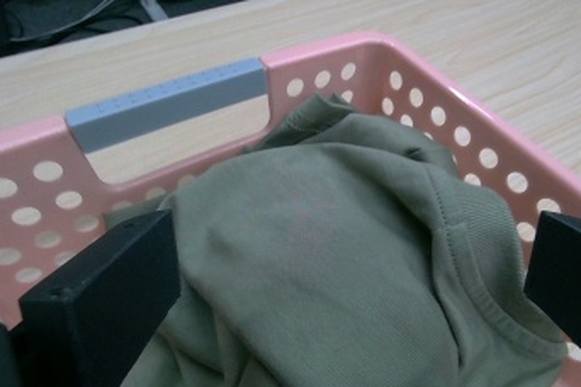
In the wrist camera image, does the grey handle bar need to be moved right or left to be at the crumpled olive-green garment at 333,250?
right
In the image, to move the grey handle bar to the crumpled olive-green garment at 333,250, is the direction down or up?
down
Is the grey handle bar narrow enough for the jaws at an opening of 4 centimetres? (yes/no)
yes
